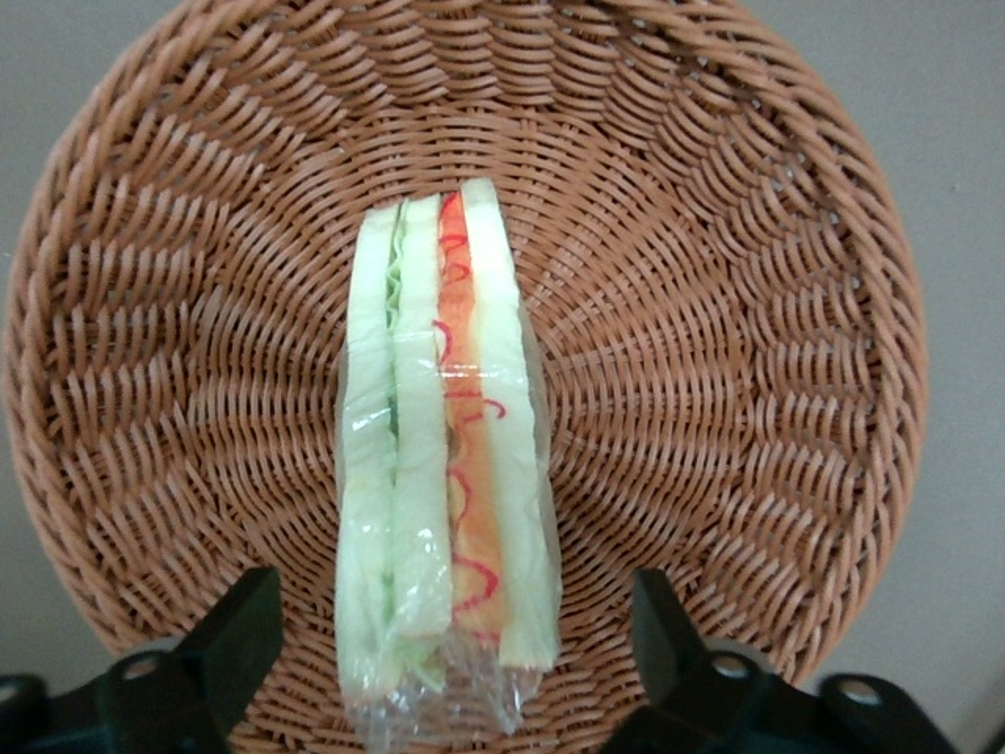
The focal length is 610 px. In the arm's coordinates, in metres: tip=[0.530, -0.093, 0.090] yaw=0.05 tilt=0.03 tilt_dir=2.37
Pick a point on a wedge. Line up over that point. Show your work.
Wedge: pixel (438, 456)
Going straight down, the gripper lands at: (461, 580)
Offset right in the picture ~ -0.003 m
Offset up in the picture ~ 0.039 m
Picture right, in the arm's axes = (cos(yaw), sin(yaw)) = (cos(0.05), sin(0.05)) = (0.999, 0.050)
Picture up, in the arm's axes = (-sin(yaw), cos(yaw)) = (-0.050, 0.999)
Move = offset right * picture right + offset up * picture up = -0.003 * (0.999, 0.050) + 0.039 * (-0.050, 0.999) = (-0.005, 0.039) m
Target = tip + move = (0.530, -0.093) + (-0.005, 0.039) = (0.525, -0.054) m
Distance to move = sqrt((-0.005)**2 + 0.039**2) = 0.039 m
Lined up before the move (within 0.02 m)? 0.039 >= 0.02, so no
